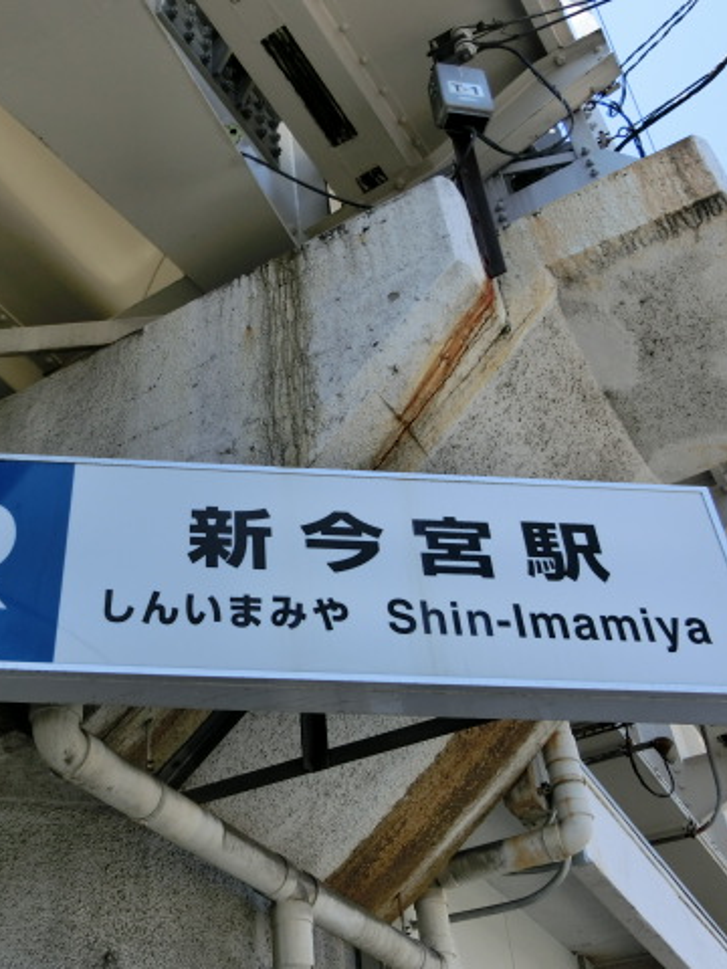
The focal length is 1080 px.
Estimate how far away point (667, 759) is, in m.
5.715
